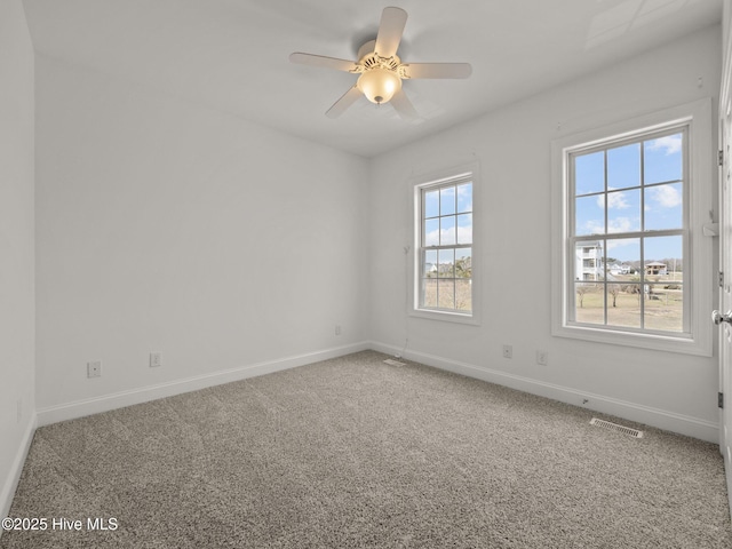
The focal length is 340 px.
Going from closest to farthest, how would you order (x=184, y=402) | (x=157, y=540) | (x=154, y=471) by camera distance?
(x=157, y=540) < (x=154, y=471) < (x=184, y=402)

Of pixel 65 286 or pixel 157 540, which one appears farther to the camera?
pixel 65 286

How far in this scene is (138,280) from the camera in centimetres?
286

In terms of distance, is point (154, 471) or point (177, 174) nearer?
point (154, 471)

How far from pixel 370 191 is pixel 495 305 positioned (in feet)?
7.59

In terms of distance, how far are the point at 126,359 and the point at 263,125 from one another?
101 inches

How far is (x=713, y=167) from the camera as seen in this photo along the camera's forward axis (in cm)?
217

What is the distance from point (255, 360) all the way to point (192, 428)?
1.20 metres

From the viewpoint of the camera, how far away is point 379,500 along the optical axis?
165 centimetres

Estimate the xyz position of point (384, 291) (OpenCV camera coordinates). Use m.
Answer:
(0.25, 0.22, 4.50)

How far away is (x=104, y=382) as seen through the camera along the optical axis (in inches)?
106

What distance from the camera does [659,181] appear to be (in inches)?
97.9

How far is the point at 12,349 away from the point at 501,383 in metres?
3.52

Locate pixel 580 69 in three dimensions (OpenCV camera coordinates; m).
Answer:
(1.64, -1.57, 2.63)

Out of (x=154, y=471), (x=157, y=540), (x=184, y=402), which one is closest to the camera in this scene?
(x=157, y=540)

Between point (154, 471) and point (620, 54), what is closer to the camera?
point (154, 471)

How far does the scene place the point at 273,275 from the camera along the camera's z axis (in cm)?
373

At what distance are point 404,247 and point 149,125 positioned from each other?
9.32 ft

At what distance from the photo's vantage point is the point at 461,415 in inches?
103

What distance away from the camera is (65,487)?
1738 millimetres

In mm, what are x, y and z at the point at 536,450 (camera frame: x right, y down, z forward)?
(1053, 1081, 2111)

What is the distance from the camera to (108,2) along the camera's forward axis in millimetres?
1990

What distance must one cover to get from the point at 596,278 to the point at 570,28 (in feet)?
5.97
